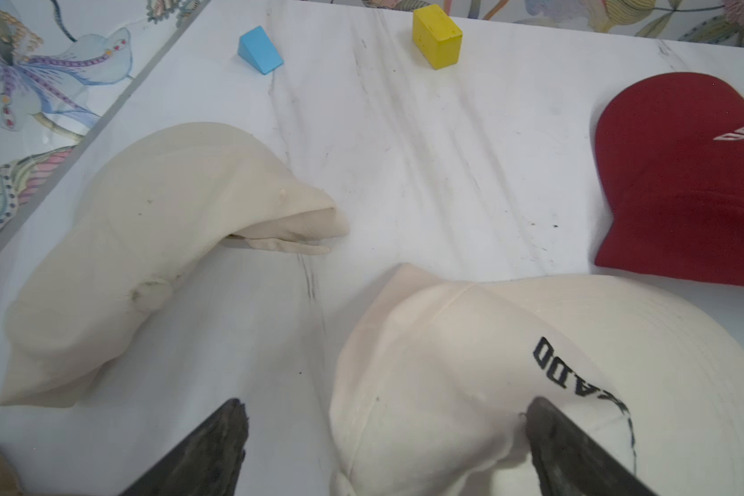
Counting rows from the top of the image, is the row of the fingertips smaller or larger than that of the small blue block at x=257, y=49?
Larger
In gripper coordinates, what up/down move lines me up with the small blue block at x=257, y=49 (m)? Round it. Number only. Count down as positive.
-0.12
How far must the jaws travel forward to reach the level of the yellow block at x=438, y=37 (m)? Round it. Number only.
0.31
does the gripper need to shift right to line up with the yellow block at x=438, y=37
Yes
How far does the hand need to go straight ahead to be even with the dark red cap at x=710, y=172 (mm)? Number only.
128
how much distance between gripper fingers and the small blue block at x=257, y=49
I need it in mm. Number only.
363
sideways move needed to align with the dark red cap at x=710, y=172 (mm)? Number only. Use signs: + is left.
-206
